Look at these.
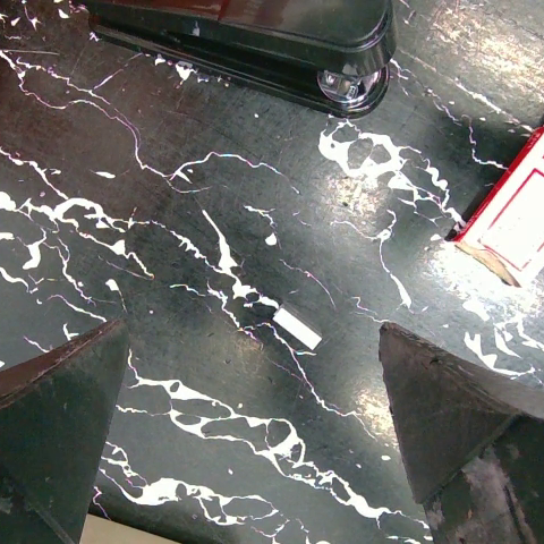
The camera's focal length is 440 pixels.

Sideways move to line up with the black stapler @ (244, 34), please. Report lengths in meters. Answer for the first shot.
left by 0.004

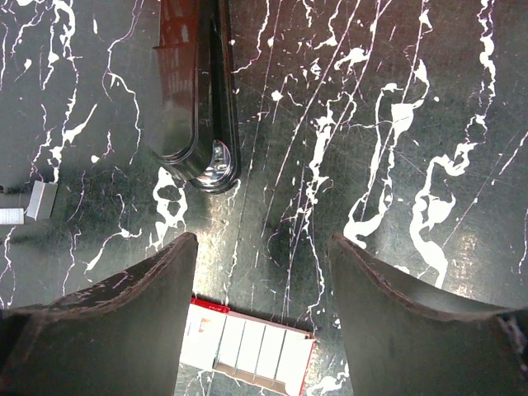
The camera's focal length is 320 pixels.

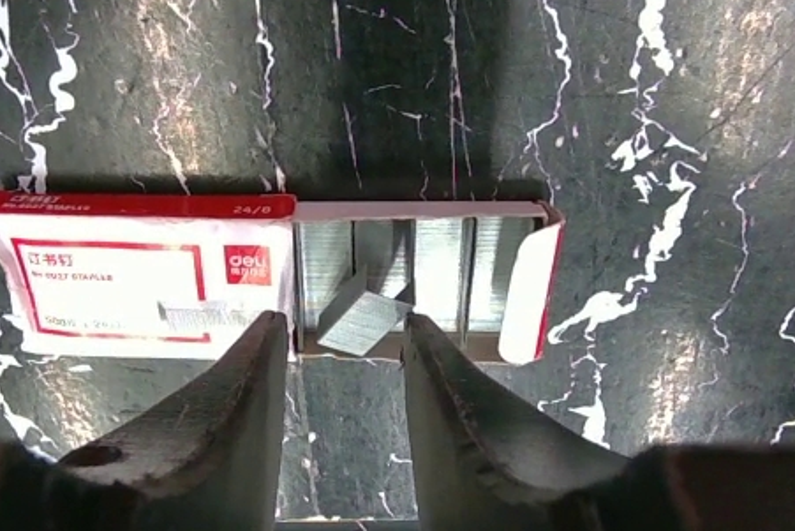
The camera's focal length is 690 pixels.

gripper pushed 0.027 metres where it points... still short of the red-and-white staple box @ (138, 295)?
no

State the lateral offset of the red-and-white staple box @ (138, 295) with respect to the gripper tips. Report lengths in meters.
left by 0.047

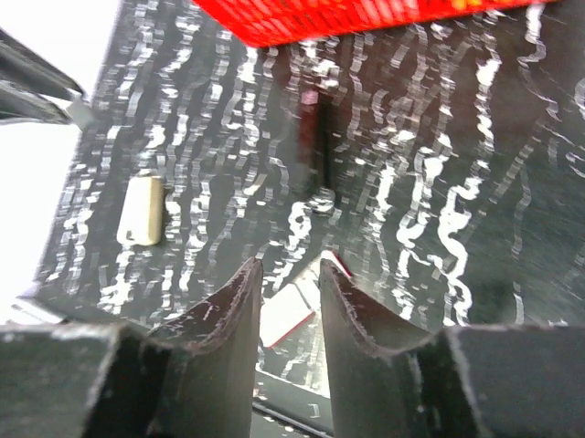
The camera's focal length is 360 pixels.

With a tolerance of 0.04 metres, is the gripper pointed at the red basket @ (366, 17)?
no

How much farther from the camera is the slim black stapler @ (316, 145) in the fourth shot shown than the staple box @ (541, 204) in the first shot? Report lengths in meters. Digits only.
0.176

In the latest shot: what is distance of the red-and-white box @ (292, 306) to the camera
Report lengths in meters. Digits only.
0.396

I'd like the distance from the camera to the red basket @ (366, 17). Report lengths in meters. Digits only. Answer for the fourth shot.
0.416

